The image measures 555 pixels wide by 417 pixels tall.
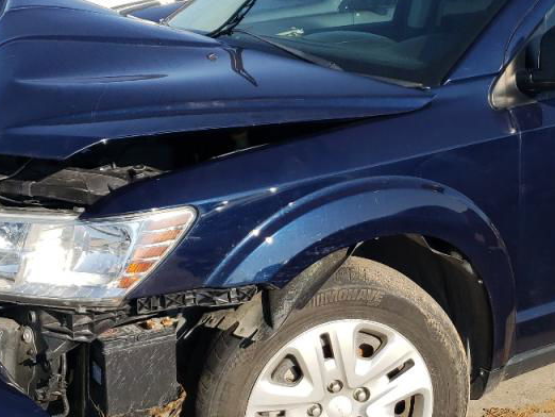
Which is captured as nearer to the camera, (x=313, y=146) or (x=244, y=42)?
(x=313, y=146)

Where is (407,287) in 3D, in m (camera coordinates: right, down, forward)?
(0.38, 0.23, 3.10)

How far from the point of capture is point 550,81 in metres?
3.22

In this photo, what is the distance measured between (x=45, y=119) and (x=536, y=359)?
1.76 meters

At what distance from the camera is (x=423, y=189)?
3.05 meters

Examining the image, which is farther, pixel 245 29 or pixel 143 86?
pixel 245 29

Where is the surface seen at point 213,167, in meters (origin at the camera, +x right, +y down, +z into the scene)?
(-0.16, -0.11, 2.82)

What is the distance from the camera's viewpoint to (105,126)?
2.71 m

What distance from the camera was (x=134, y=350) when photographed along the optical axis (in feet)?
9.04

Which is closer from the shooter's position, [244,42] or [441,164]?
[441,164]

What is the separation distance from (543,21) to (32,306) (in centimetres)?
179

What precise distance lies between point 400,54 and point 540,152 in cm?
56

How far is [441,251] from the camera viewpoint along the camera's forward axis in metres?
3.21

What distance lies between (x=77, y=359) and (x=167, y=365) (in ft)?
0.78

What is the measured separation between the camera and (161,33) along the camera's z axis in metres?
3.39

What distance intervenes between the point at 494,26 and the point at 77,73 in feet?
4.22

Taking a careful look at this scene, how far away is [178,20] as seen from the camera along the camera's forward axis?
432cm

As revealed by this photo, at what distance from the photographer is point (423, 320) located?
306 centimetres

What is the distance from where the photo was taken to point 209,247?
275cm

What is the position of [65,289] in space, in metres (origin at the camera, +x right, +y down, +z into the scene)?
(-0.51, 0.20, 2.71)

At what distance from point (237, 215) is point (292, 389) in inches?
20.9
